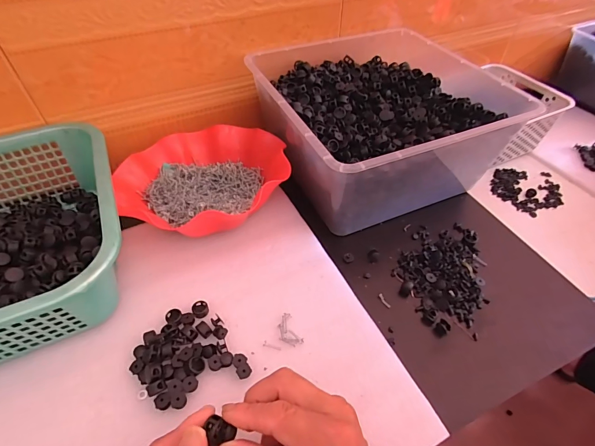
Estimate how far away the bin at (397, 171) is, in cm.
50.2
